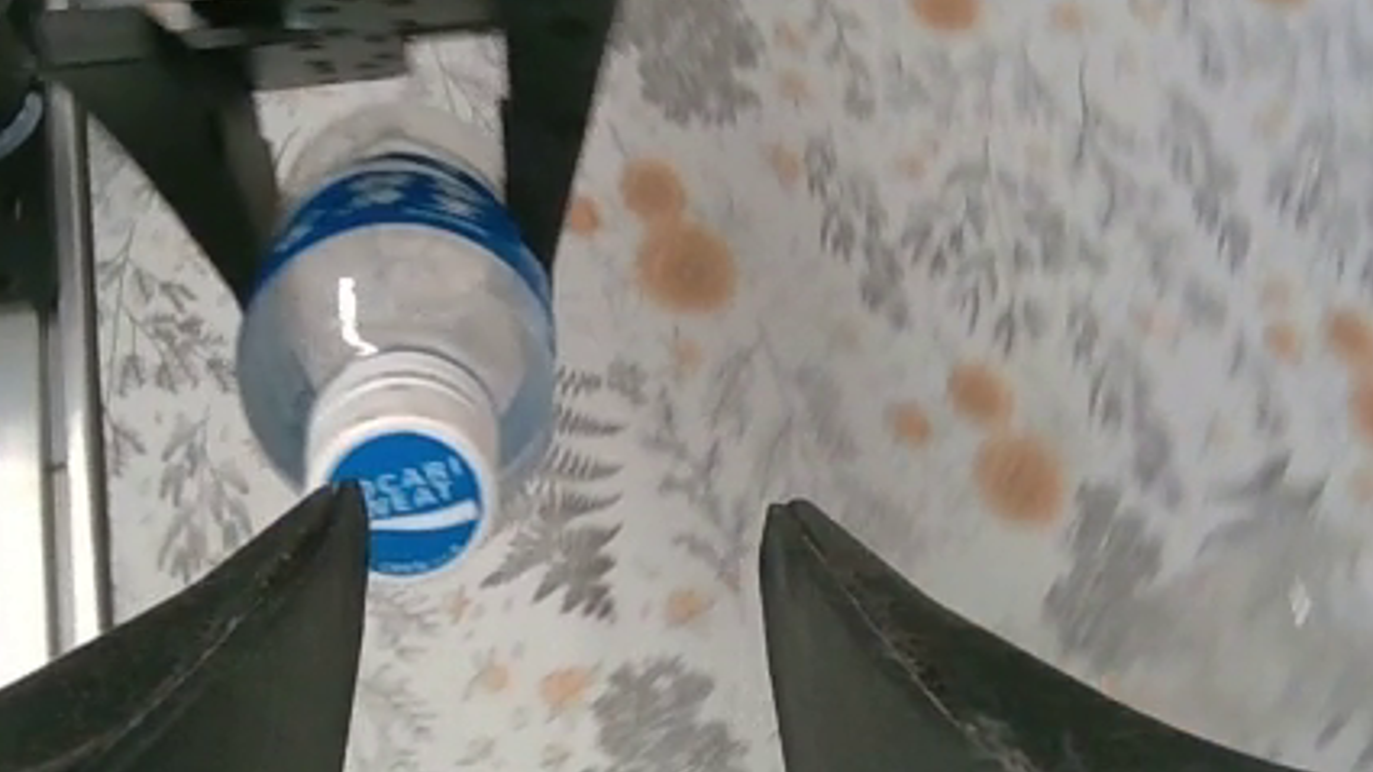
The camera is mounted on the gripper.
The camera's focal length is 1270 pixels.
In this shot, the vertical image direction of the bottle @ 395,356 with respect to the blue label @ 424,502 is up.
The displacement taking the bottle @ 395,356 to the white cap @ 402,427, expressed in the camera's left/right, up/down and forward/back, is 0.4 cm to the right, 1.1 cm down and 1.9 cm back.
